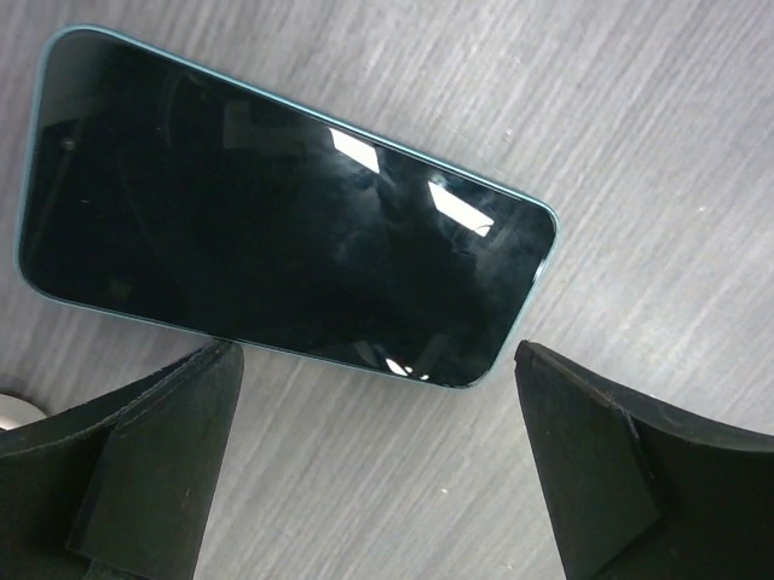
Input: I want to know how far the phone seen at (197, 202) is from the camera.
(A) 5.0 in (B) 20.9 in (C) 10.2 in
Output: (A) 5.0 in
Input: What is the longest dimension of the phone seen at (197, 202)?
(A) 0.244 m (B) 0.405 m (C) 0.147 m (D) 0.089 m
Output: (C) 0.147 m
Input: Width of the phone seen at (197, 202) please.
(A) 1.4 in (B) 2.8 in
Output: (B) 2.8 in
